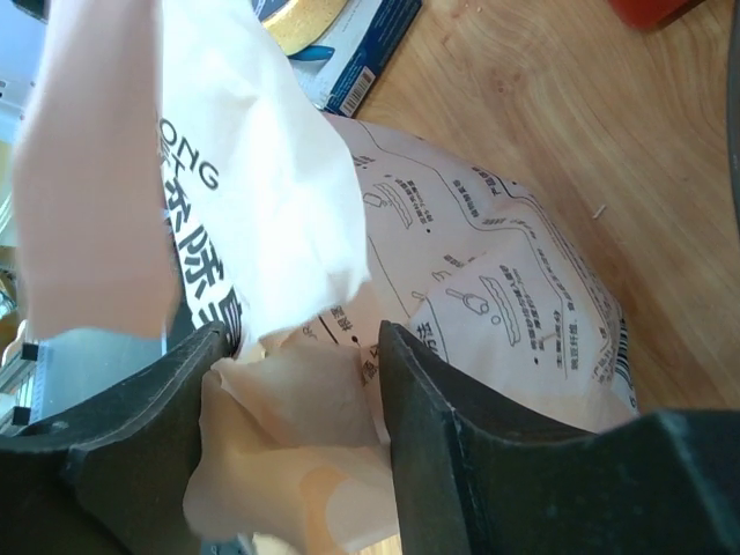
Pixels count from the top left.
[request] For this frame, decide whether the end effector is aligned with the box at (363, 35) to within 5 cm.
[reply] no
[request] Measured only along the gripper's pointing direction, how far away from the fingertips is the box at (363, 35)? Reply in plain English.
[reply] Close to 30.6 cm.
